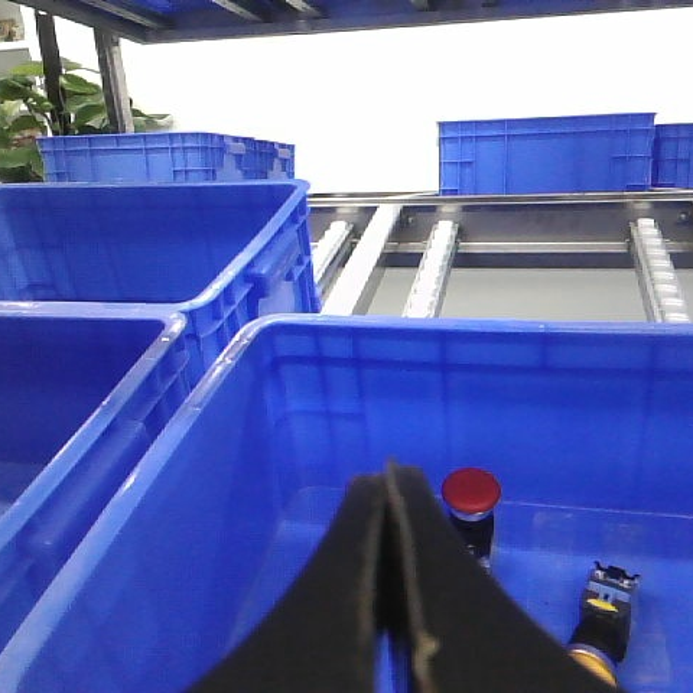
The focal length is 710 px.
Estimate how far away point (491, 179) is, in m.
1.491
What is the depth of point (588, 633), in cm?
42.5
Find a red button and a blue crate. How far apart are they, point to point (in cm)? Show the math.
Red button: pixel (471, 490), depth ≈ 47.1 cm
Blue crate: pixel (663, 451), depth ≈ 50.6 cm
Difference in the image plane ≈ 14.2 cm
Depth difference = 50.6 − 47.1 = 3.5 cm
Straight-line distance = √(difference in the image plane² + depth difference²) = √(14.2² + 3.5²) = 14.6 cm
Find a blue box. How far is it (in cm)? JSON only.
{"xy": [218, 253], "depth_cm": 87.3}
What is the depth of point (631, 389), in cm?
48.6
